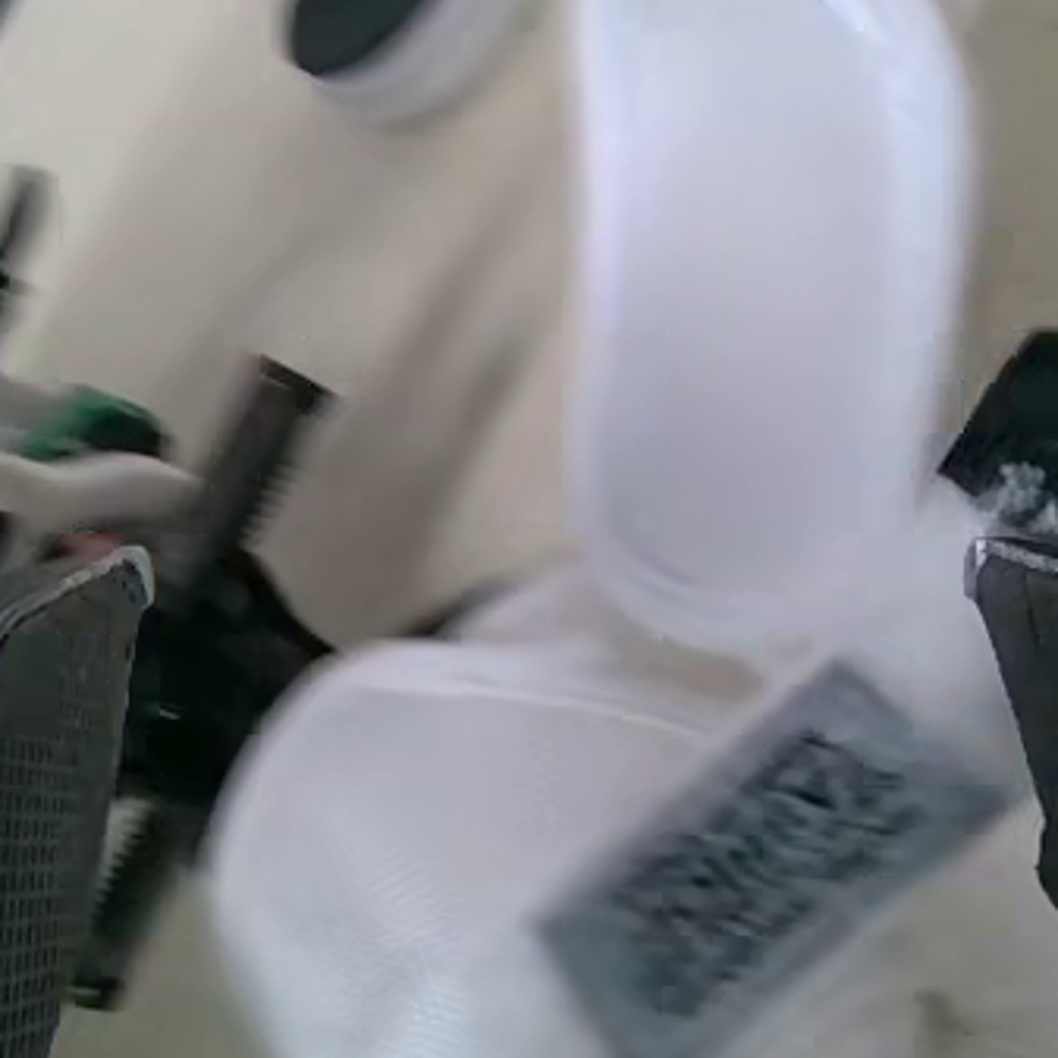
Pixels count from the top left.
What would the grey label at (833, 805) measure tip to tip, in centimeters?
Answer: 3.9 centimeters
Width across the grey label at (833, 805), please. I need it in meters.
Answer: 0.017 meters
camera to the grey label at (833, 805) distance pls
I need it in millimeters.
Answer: 102 millimeters
